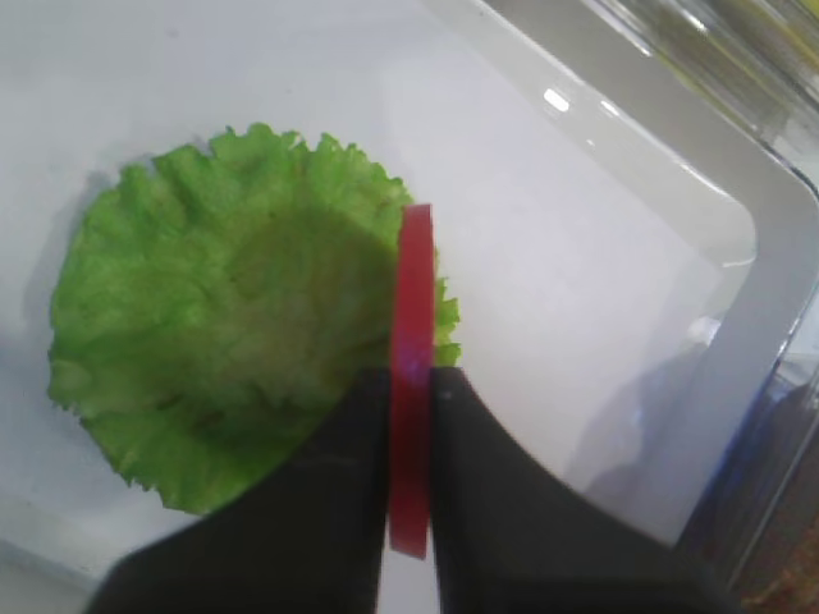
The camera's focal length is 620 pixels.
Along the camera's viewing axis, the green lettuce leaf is 7.0 in out.
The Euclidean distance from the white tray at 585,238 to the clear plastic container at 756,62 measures 3.0 in.
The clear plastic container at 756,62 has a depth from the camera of 7.9 in.
